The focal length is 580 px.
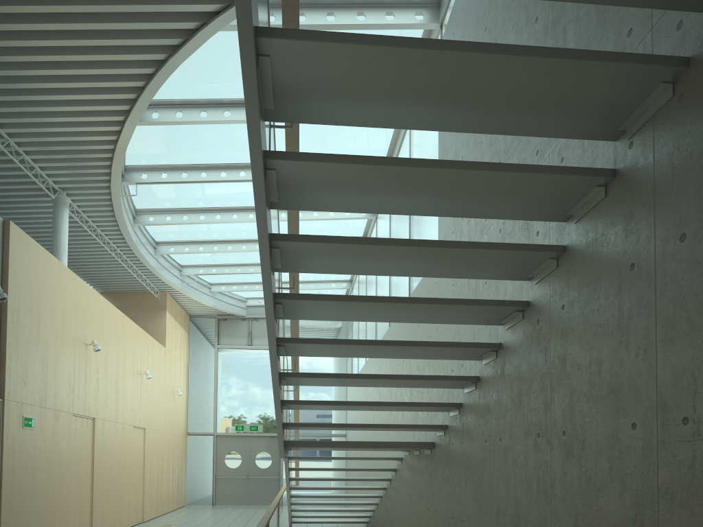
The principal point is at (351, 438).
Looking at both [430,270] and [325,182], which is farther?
[430,270]

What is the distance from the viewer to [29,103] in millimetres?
6409

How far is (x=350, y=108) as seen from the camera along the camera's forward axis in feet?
7.57

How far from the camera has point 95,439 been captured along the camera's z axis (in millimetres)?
9526

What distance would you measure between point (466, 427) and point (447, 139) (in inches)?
112

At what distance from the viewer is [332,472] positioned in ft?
57.8

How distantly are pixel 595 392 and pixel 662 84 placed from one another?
4.00 ft

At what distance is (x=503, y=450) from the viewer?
153 inches

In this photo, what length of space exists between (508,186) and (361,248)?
0.76 meters

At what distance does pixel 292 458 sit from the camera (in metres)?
7.60

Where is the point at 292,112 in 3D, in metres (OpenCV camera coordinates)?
(-0.24, -1.31, 2.34)

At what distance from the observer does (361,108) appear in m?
2.31

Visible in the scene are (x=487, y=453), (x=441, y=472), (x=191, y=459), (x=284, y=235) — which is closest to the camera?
(x=284, y=235)

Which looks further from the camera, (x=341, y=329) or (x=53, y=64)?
(x=341, y=329)

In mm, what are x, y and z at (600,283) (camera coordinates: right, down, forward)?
(1131, -705, 2651)

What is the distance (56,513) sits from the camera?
805 centimetres

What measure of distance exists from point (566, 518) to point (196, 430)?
1546cm

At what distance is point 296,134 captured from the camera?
3.29m

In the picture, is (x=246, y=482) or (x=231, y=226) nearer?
(x=231, y=226)

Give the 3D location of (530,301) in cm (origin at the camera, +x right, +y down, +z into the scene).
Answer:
(106, -81, 346)

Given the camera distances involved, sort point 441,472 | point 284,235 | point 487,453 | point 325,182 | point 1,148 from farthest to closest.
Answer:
point 1,148
point 441,472
point 487,453
point 284,235
point 325,182

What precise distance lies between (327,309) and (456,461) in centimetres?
208

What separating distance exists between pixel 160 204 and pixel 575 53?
9756 millimetres
